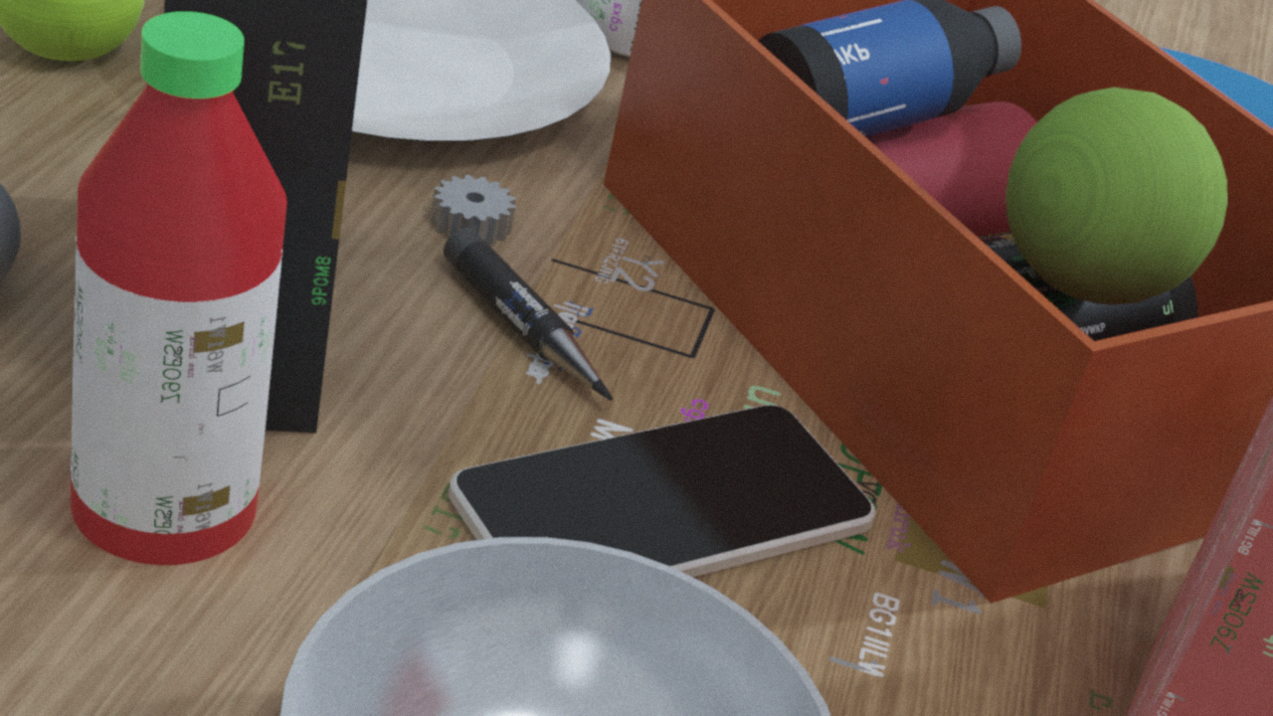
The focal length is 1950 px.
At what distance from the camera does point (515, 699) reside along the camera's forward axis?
0.63 meters

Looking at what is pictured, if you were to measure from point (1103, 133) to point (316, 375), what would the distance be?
1.000ft

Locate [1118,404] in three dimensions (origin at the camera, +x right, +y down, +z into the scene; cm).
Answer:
(17.2, 1.7, 69.6)

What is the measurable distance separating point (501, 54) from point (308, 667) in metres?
0.50

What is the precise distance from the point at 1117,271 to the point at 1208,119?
0.17 m

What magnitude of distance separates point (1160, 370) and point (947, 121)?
23.3 centimetres

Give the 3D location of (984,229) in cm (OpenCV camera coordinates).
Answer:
(16.2, -6.0, 90.4)

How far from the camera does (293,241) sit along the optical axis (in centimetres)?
68.7

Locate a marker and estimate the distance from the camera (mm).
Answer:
(520, 306), 807 mm

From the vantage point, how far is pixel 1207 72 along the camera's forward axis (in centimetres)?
113.1

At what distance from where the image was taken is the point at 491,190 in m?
0.88

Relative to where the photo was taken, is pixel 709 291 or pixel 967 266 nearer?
pixel 967 266

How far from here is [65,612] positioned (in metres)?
0.65

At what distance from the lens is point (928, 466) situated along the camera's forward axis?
0.75 m

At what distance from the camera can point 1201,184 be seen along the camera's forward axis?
2.354 feet

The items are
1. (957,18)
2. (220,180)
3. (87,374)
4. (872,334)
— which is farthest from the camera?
(957,18)

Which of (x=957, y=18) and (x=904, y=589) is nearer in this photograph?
(x=904, y=589)

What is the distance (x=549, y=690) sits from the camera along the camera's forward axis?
638 millimetres

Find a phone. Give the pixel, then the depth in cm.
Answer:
(675, 492), 74.0 cm
